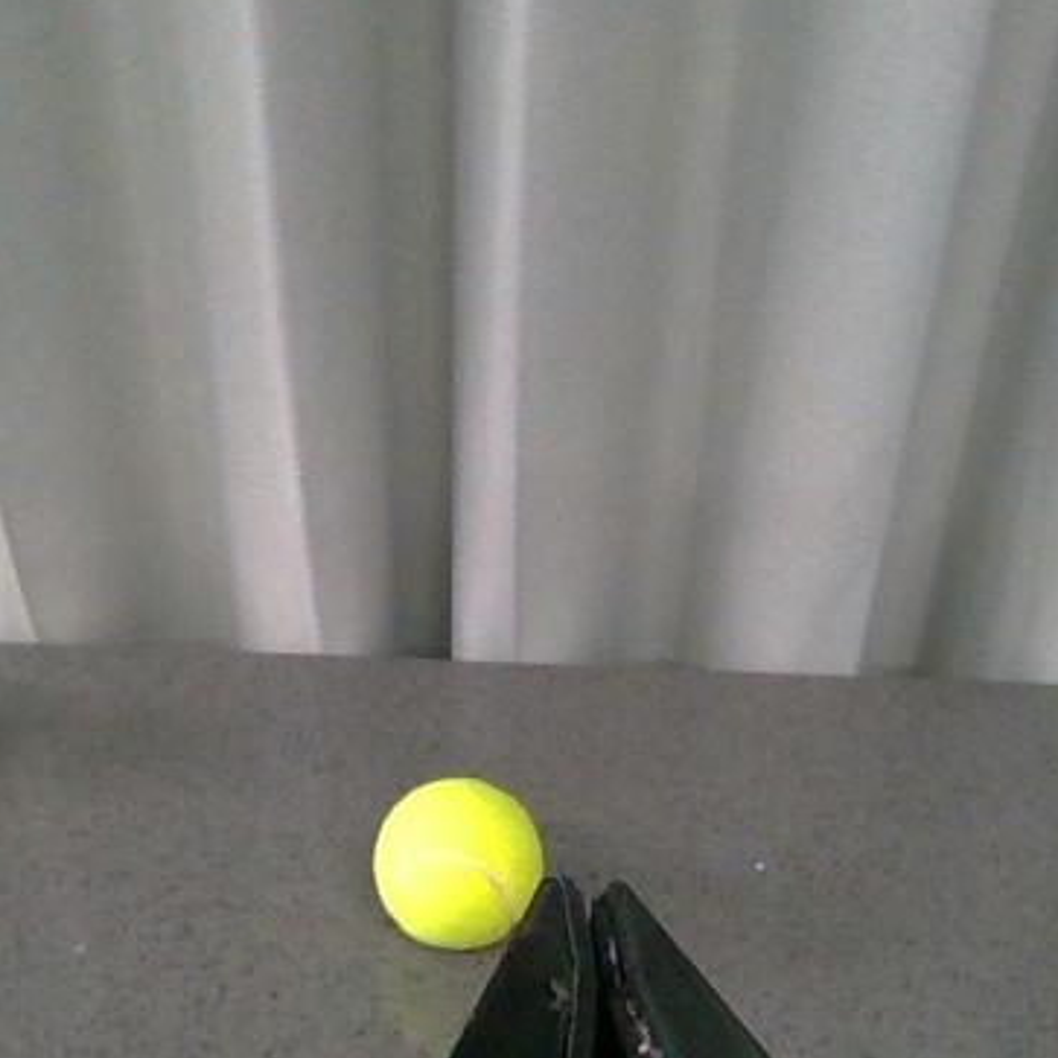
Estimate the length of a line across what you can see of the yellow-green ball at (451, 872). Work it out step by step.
Real span ≈ 6.6 cm
Edge pixels: (417, 941), (494, 787)
Span in pixels = √((494 − 417)² + (941 − 787)²) = 172 px
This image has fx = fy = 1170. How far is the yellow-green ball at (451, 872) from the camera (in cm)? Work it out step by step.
Depth = focal length × real span ÷ span in pixels = 1170 × 6.6 ÷ 172 = 44.9 cm
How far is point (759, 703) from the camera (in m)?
0.628
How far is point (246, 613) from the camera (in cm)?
67.6
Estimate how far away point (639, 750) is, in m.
0.589
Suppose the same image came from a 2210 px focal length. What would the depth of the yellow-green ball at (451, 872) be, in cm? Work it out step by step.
Depth = focal length × real span ÷ span in pixels = 2210 × 6.6 ÷ 172 = 84.8 cm
